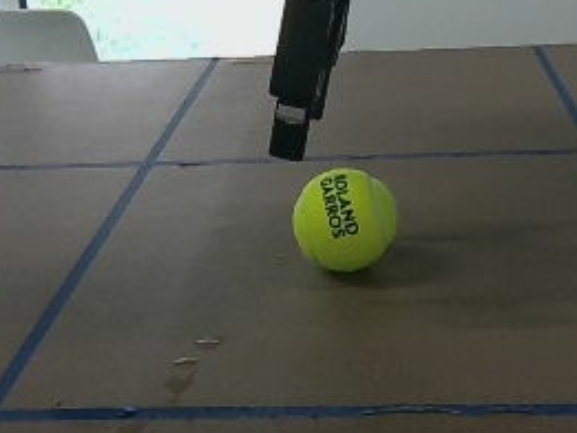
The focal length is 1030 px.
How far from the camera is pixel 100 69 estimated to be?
125.6 cm

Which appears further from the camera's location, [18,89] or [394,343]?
[18,89]

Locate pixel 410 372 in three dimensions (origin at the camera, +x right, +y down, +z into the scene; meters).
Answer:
(0.068, 0.087, 0.573)

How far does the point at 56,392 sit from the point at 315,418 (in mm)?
149

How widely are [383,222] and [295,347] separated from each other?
114 mm

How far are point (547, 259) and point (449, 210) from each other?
108 mm

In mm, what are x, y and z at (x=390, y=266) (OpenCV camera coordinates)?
(70, 34, 700)

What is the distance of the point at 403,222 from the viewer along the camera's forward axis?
30.36 inches

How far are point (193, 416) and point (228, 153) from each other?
42.4cm

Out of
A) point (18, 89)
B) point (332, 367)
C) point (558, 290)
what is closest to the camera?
point (332, 367)

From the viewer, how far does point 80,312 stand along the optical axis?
0.667 meters

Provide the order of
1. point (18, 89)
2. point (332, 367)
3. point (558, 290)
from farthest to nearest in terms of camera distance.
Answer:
point (18, 89) > point (558, 290) > point (332, 367)

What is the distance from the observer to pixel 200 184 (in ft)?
2.860

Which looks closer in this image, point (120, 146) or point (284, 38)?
point (284, 38)

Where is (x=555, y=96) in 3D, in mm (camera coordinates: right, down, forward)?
(277, -125, 1050)

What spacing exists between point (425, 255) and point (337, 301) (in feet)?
0.298

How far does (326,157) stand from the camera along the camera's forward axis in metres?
0.912

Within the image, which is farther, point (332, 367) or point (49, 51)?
point (49, 51)

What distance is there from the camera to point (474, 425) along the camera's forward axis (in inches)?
20.66

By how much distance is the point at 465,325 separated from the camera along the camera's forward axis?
61.9 cm

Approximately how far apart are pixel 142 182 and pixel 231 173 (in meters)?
0.076

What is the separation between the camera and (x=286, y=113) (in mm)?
612

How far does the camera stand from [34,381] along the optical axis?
0.592 m
